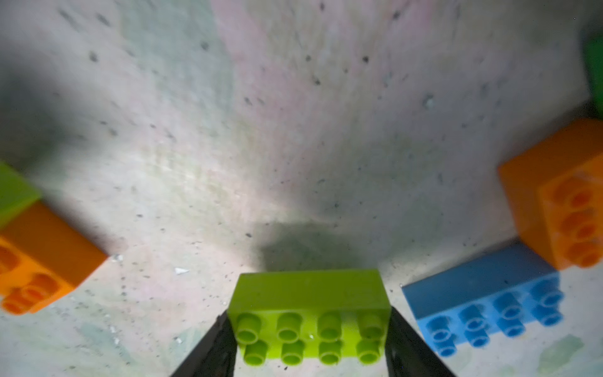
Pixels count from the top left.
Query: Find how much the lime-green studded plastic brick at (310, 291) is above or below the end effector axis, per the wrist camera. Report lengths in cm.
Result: The gripper-frame vertical offset from the gripper line to the lime-green studded plastic brick at (310, 291) comes out to 1.9 centimetres up.
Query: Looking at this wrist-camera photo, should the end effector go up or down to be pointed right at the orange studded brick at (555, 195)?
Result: For the jaws to point directly at the orange studded brick at (555, 195), the camera frame direction is up.
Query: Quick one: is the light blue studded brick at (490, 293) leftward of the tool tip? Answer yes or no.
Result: No.
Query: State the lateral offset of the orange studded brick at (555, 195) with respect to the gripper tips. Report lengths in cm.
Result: Measured left/right from the fingertips, the orange studded brick at (555, 195) sits 8.7 centimetres to the right.
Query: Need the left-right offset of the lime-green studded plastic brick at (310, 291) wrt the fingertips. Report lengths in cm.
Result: The lateral move that lines the hand up with the lime-green studded plastic brick at (310, 291) is 0.2 centimetres to the right.
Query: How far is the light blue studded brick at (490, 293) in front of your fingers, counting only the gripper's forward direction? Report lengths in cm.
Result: Projected onto the approach axis, the distance from the fingertips to the light blue studded brick at (490, 293) comes to 0.8 centimetres.
